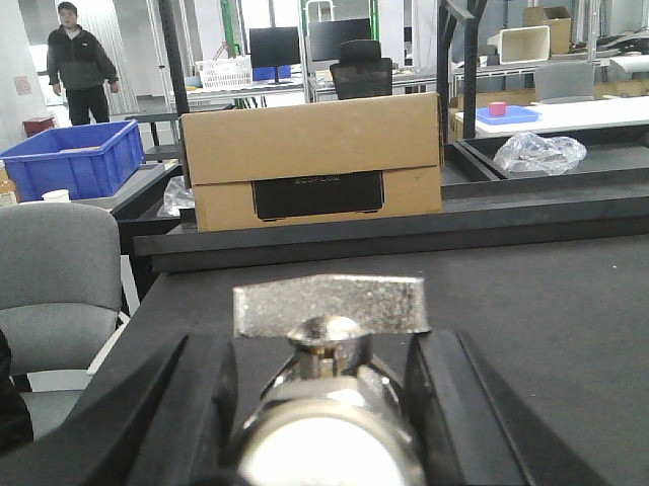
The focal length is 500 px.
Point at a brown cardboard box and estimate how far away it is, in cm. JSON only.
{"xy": [250, 157], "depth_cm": 88.8}
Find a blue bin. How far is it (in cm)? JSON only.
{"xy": [88, 161], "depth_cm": 143.3}
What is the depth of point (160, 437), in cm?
7.8
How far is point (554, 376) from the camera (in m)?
0.596
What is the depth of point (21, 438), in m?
0.728
